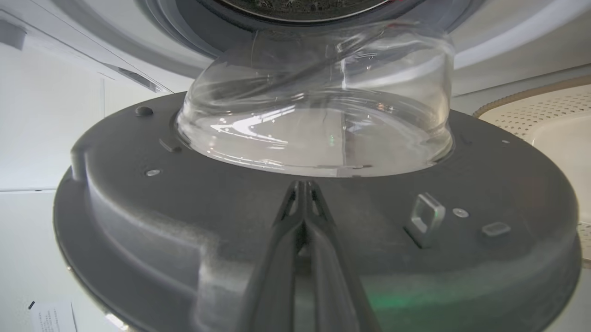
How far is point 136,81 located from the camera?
408mm

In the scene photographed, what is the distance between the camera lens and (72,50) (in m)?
0.27
